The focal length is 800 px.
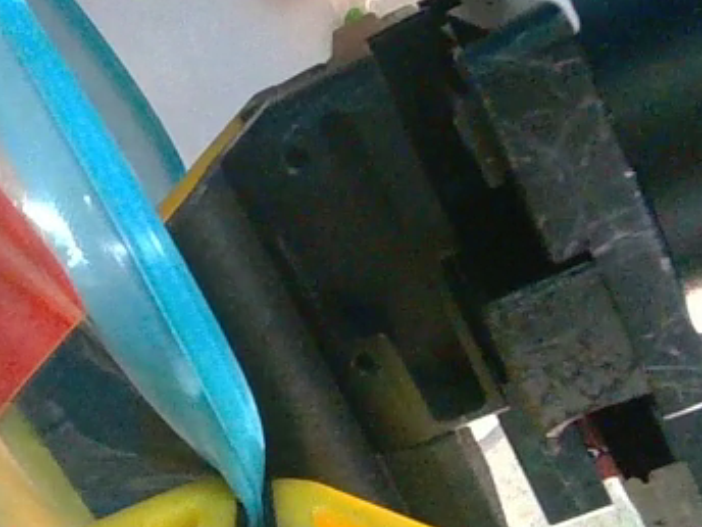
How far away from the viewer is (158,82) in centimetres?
35.4

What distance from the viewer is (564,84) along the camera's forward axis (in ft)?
0.232

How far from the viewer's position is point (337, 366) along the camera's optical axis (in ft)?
0.303

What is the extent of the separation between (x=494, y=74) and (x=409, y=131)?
0.015 metres

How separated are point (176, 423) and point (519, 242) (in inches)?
1.61

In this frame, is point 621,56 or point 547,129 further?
point 621,56

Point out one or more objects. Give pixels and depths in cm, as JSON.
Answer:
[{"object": "zipper", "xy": [84, 129], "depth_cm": 7.8}]

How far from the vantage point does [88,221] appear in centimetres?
7.9

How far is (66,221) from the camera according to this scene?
3.12 inches

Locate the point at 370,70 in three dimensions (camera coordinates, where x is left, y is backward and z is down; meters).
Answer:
(-0.002, -0.084, -0.020)

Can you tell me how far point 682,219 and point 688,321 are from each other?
0.024m

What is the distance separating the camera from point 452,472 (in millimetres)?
96

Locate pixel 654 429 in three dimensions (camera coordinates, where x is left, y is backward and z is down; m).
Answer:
(-0.032, -0.089, 0.017)

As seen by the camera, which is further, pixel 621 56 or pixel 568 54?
pixel 621 56

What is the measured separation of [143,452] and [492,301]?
42mm

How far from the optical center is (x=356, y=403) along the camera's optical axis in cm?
9.4

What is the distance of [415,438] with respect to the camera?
9.4 cm
